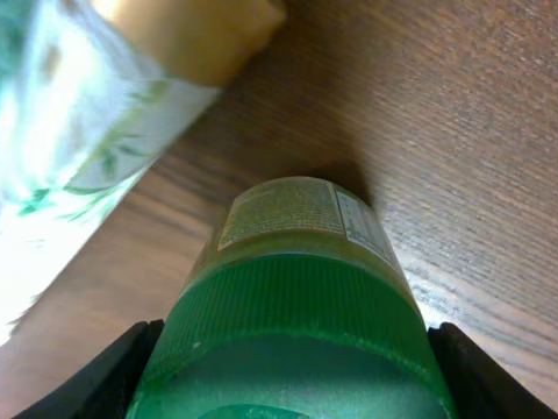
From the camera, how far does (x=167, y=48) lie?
0.08 metres

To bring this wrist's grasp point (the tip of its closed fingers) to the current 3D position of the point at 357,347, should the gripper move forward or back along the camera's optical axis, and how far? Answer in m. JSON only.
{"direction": "back", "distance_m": 0.028}

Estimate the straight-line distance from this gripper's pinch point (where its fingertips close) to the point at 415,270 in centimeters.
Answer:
8.5

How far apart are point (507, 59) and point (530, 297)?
3.97 inches

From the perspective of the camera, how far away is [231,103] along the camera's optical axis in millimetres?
133

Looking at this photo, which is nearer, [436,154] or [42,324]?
[436,154]

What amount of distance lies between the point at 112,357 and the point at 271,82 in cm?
9.6

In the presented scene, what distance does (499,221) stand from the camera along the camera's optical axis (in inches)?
5.69

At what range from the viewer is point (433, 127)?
13.1 centimetres

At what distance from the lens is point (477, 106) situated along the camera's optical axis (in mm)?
127

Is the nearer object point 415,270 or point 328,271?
point 328,271

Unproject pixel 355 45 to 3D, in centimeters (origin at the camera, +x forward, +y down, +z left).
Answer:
(12.2, -5.3, -2.5)

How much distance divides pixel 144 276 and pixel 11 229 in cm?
6.7

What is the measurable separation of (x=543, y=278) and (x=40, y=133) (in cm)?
18.6

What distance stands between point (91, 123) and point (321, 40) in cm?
7.5

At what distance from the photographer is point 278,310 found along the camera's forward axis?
70 millimetres

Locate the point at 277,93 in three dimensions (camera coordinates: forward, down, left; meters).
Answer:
(0.130, -0.040, 0.000)

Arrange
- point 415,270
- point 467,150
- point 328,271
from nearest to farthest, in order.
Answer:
point 328,271 → point 467,150 → point 415,270

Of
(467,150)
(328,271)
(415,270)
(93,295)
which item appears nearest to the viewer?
(328,271)

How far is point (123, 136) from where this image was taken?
95 mm

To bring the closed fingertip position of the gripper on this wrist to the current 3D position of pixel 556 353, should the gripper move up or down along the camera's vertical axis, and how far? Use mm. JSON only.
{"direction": "down", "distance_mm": 32}

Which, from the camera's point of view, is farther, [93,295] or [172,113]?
[93,295]

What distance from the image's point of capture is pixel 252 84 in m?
0.13

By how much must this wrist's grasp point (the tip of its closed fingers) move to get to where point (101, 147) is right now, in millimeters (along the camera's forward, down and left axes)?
(1, -50, 47)

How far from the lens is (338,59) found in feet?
0.41

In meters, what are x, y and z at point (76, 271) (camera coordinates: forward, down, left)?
(0.173, 0.028, 0.092)

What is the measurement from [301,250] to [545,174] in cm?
10.6
